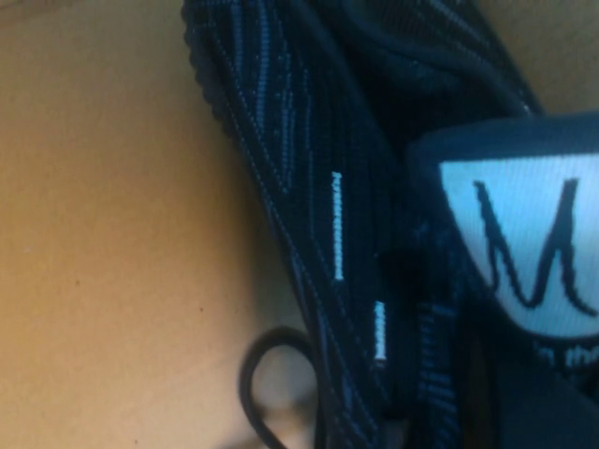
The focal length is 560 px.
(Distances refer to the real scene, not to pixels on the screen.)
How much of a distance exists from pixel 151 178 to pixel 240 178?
0.108ft

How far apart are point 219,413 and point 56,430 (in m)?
0.054

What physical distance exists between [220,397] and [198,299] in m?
0.036

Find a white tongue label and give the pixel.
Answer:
[524,239]

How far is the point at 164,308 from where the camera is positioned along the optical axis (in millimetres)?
204

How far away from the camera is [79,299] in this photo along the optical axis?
0.198 m

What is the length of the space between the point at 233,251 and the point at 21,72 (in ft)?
0.326

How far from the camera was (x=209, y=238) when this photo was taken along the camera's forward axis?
21.1 cm

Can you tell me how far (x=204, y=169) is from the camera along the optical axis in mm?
215

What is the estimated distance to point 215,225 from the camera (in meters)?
0.212

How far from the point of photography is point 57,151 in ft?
0.672

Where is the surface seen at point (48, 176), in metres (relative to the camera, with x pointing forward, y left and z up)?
(0.203, 0.087, 0.020)

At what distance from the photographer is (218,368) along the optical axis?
20.4 centimetres

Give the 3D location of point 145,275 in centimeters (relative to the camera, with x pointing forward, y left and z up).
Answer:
(20.4, 5.3, -1.6)

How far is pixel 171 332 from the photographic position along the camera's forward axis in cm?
20.3
